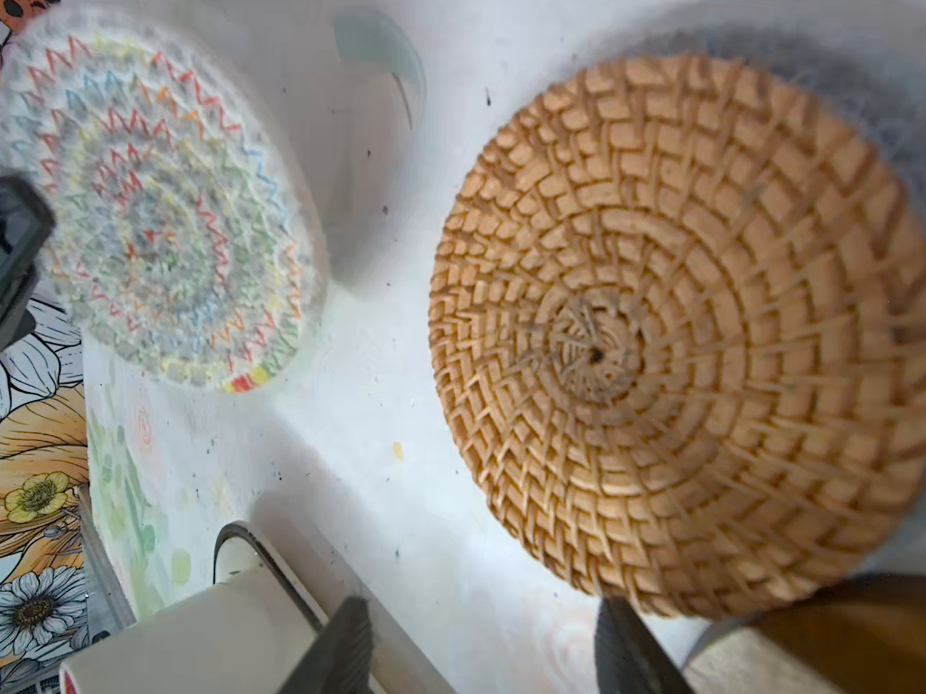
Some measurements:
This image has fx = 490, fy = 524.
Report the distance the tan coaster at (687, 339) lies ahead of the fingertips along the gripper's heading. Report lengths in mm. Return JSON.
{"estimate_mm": 20}

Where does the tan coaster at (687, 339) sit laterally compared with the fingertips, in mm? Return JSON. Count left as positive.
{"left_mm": -40}

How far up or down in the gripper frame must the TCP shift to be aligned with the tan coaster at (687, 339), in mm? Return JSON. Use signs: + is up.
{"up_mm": 48}

